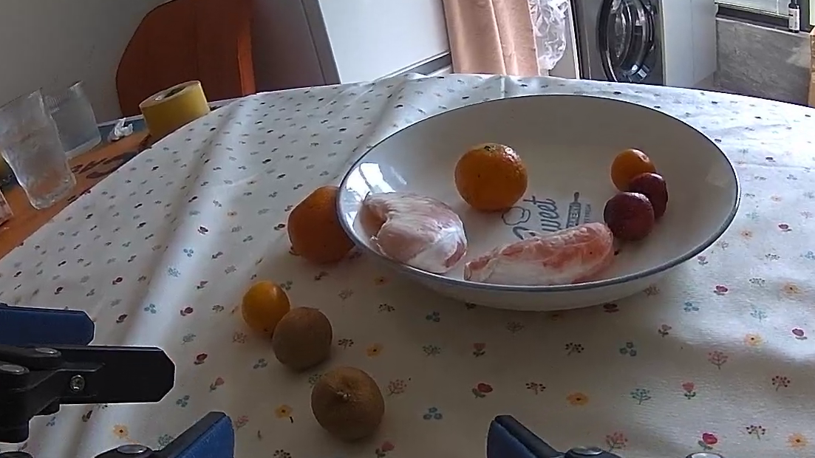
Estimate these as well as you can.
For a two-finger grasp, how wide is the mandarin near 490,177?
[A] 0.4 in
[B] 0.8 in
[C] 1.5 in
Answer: C
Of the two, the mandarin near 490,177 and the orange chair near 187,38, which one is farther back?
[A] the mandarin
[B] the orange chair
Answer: B
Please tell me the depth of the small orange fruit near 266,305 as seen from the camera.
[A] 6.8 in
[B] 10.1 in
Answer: B
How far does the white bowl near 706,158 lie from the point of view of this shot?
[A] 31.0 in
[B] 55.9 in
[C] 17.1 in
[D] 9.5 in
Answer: D
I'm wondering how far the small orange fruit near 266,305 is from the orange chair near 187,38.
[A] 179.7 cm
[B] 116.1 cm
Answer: B
